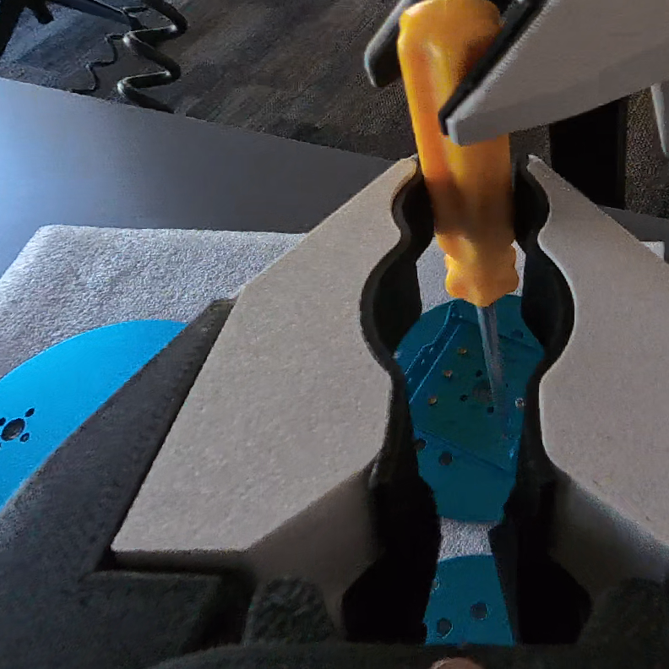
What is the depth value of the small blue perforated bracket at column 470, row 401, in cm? 22.2 cm
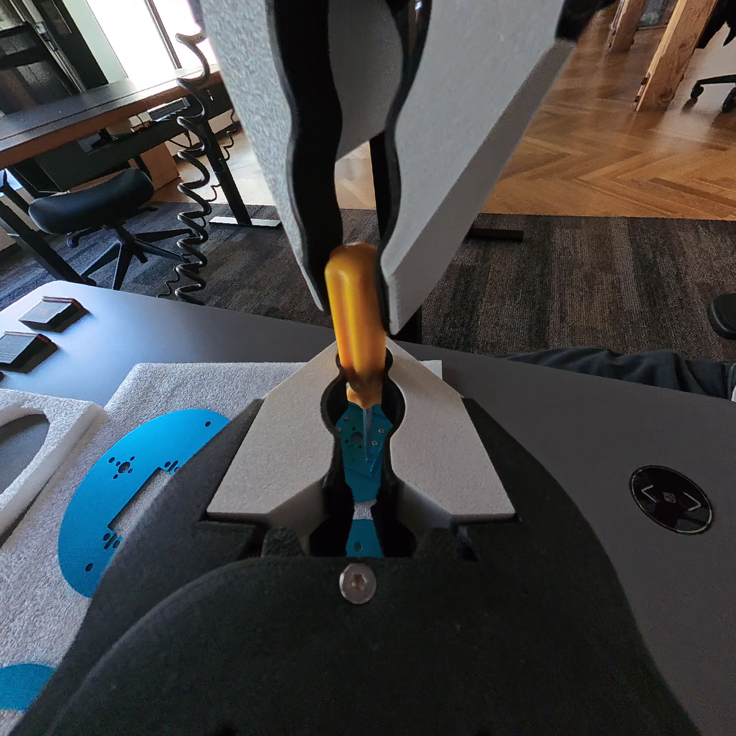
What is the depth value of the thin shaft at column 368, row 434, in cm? 17.7 cm
